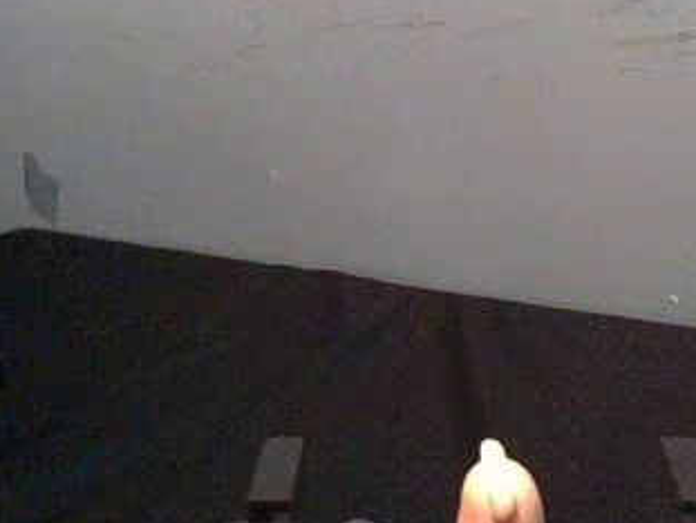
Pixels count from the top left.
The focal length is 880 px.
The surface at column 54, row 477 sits 52 cm from the camera.
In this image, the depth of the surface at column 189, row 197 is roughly 72 cm.
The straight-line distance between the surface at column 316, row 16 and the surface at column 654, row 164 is 22 cm.
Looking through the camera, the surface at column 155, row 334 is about 63 cm away.
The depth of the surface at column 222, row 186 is 68 cm.
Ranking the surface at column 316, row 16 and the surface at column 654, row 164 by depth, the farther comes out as the surface at column 316, row 16.
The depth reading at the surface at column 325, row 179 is 60 cm.
